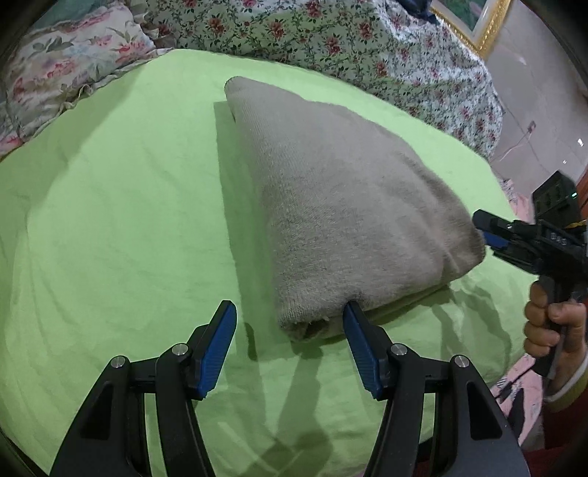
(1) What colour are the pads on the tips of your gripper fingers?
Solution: The pads on my gripper fingertips are blue.
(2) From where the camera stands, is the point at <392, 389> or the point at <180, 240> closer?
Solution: The point at <392, 389> sits closer.
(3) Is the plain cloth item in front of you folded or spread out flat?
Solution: It is folded.
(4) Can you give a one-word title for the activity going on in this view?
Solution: Folding
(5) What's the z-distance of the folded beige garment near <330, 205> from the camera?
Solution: Depth: 13.9 centimetres.
